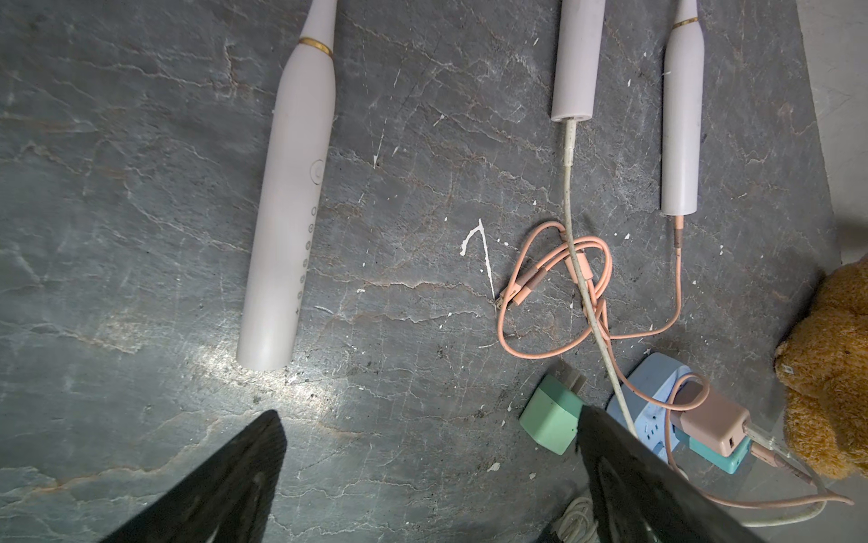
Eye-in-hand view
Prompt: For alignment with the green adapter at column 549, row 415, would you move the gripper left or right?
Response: Right

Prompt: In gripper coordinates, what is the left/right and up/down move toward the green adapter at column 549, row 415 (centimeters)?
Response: Right 9 cm; down 12 cm

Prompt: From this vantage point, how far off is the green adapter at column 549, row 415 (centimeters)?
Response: 23 cm

